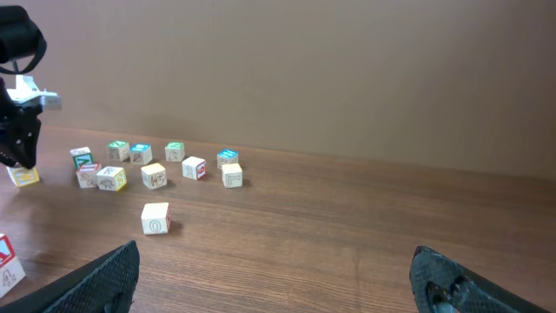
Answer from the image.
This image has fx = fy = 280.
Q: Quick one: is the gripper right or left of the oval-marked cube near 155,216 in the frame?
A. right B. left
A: A
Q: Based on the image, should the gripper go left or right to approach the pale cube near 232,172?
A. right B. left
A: B
